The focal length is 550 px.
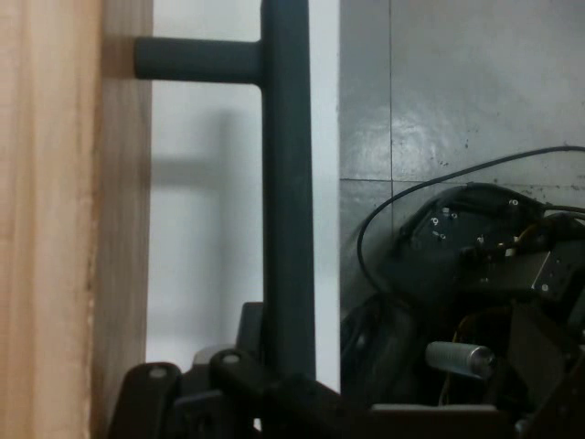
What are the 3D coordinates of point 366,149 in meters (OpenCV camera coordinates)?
(0.119, -0.112, 0.889)

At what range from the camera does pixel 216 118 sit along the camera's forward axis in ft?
0.863

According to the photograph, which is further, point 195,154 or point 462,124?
point 462,124

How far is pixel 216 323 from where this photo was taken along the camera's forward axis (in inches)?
9.95

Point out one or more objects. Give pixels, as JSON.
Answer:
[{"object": "handle", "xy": [288, 183]}]

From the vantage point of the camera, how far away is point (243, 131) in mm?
264

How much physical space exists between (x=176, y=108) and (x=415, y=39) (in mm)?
752

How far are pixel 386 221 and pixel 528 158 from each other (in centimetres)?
27.0

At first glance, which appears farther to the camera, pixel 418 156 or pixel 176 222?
pixel 418 156

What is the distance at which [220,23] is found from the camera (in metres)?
0.268

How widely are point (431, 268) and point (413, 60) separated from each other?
1.149 ft

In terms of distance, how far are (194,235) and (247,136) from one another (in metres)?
0.053

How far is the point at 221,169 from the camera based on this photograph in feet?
0.856

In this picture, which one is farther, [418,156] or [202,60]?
[418,156]

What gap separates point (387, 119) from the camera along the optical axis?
90.0 cm

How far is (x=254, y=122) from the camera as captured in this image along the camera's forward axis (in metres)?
0.265

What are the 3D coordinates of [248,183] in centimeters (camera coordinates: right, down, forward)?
(-2.1, -1.7, 26.2)

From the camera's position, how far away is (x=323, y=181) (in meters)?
0.255
